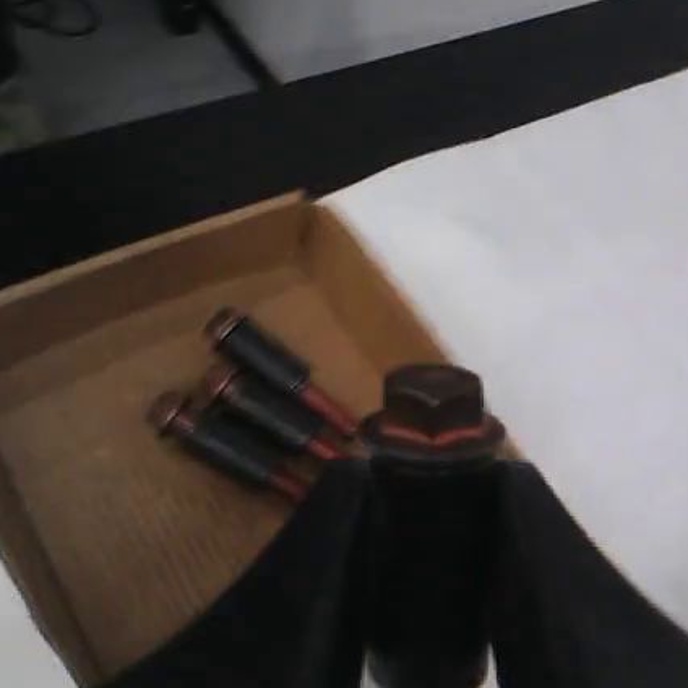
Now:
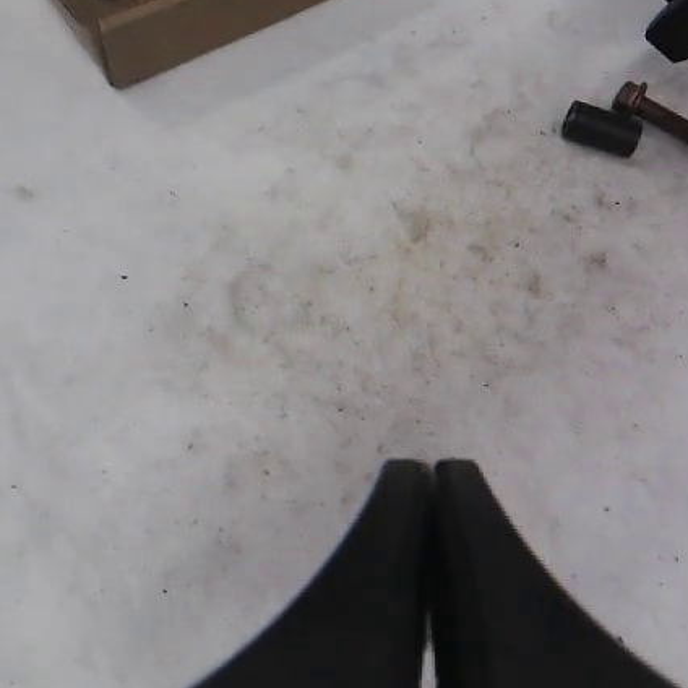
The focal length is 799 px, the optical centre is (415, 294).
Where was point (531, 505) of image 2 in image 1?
out of view
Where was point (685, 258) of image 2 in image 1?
out of view
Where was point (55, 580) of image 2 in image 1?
out of view
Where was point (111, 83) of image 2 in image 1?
out of view
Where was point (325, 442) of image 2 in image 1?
out of view
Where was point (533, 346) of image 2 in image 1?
out of view
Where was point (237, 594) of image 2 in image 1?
out of view
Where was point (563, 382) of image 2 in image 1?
out of view
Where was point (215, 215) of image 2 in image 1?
out of view
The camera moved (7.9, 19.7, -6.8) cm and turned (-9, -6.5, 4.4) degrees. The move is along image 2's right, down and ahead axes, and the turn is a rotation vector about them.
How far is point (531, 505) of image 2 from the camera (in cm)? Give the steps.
Match in image 1: out of view, so can't triangulate
Estimated depth ≈ 31.0 cm
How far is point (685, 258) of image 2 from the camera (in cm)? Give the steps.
Match in image 1: out of view, so can't triangulate
Estimated depth ≈ 36.7 cm
